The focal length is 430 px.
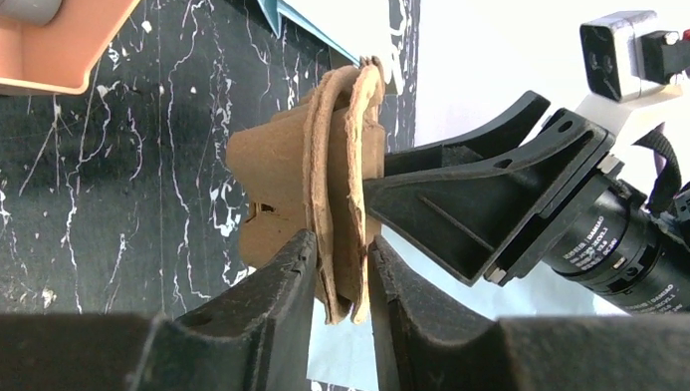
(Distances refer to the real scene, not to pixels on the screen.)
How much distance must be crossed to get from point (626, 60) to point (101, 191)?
0.907ft

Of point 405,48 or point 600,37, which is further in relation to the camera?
point 405,48

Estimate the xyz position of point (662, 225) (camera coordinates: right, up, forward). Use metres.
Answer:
(0.174, -0.017, 0.232)

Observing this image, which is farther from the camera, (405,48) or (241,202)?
(405,48)

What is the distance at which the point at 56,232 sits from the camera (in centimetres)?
20.8

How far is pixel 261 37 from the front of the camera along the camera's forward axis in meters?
0.34

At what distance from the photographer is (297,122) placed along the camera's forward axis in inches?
6.41

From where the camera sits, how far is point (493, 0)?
2.520 feet

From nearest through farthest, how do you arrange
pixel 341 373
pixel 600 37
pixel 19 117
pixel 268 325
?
pixel 268 325 < pixel 19 117 < pixel 600 37 < pixel 341 373

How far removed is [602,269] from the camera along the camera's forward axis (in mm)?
233

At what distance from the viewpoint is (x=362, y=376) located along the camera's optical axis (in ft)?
1.48

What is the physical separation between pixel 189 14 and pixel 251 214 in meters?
0.16

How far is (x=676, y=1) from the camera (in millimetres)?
663

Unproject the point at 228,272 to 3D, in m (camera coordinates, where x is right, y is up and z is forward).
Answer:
(-0.089, -0.059, 0.330)

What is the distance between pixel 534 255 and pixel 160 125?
225 mm

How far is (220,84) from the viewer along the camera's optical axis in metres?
0.31

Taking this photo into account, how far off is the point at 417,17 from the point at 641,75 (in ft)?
1.98

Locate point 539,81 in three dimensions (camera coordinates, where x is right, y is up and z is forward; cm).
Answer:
(34.2, 20.1, 75.0)

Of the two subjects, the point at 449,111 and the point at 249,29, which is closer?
the point at 249,29

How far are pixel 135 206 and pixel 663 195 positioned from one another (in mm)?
287

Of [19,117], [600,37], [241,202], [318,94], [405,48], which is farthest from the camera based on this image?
[405,48]

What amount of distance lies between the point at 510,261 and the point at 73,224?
22.5cm

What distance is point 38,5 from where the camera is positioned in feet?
0.53
